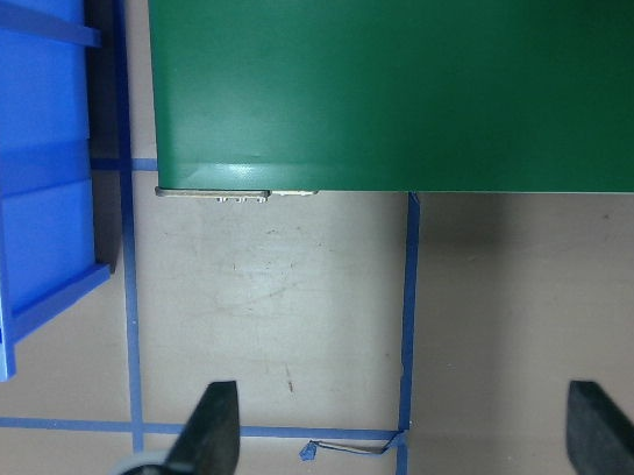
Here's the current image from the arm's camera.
- How far in the gripper's pointing direction does the blue bin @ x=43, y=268 lie beyond the fingertips in mm? Tell me briefly.
- Around 217 mm to go.
- With respect to the gripper, is the blue bin located on the left or on the right? Tell me briefly.
- Left for the blue bin.
